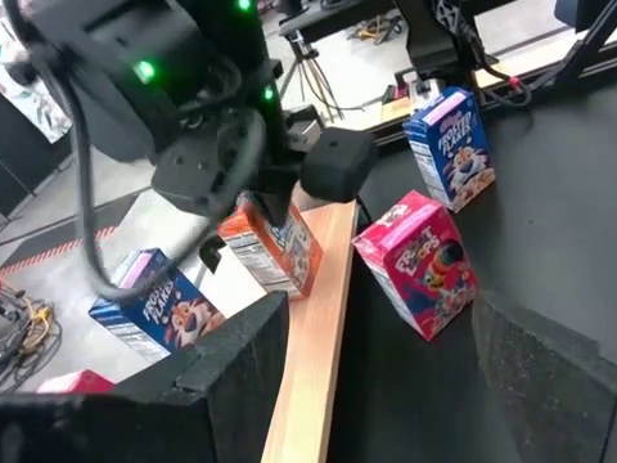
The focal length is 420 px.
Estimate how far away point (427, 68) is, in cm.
56.4
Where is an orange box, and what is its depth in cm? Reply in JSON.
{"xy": [274, 251], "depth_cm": 39.8}
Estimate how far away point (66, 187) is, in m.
4.63
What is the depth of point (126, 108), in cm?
19.4
